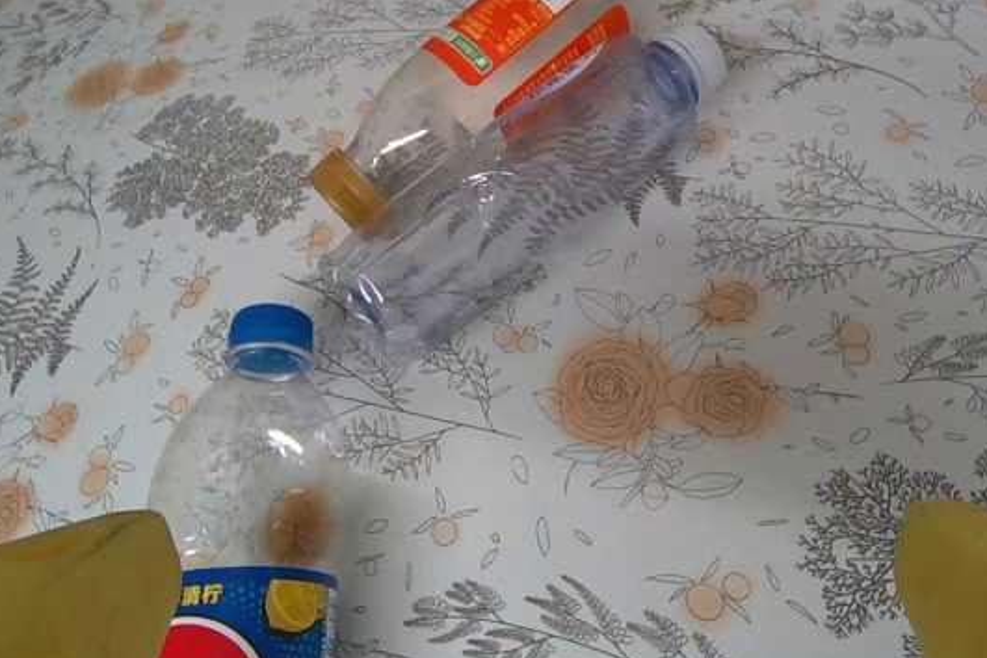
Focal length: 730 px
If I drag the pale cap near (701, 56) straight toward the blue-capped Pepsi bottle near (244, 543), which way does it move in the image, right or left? left
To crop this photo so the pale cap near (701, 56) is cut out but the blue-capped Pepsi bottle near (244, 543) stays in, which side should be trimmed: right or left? right
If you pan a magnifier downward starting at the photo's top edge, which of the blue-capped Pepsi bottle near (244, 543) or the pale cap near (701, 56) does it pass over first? the pale cap
